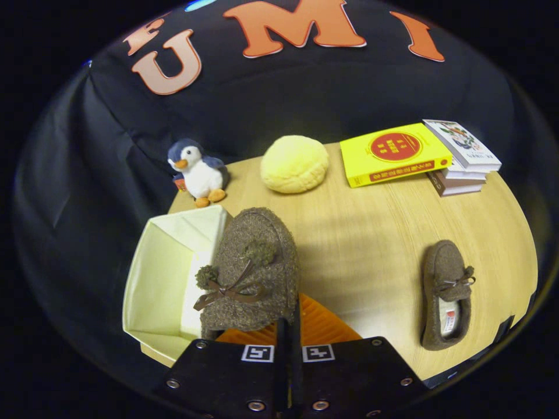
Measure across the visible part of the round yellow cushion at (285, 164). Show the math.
True size ≈ 15.2 cm
Edges: (261, 164), (328, 164)
Size in pixels = 328 - 261 = 67 px
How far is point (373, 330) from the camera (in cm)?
24.1
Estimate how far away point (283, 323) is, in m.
0.094
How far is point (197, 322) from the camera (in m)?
0.309
